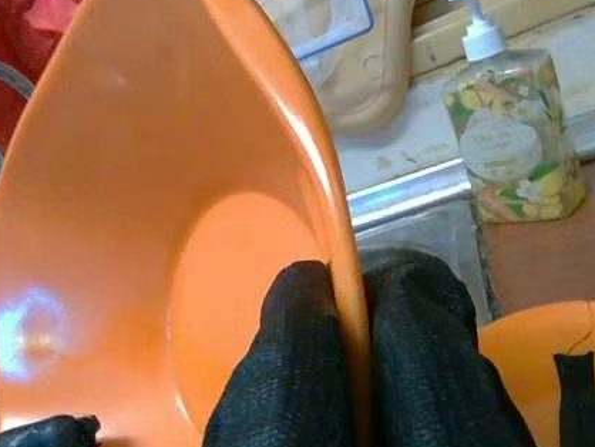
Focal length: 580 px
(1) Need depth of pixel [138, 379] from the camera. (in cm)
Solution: 22.5 cm
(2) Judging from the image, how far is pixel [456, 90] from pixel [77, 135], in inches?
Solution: 12.3 in
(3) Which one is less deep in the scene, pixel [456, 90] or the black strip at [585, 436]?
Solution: the black strip at [585, 436]
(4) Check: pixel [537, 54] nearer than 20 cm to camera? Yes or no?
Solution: no
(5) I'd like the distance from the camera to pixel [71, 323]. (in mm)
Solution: 233 mm
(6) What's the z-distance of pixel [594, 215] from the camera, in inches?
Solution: 16.1 in
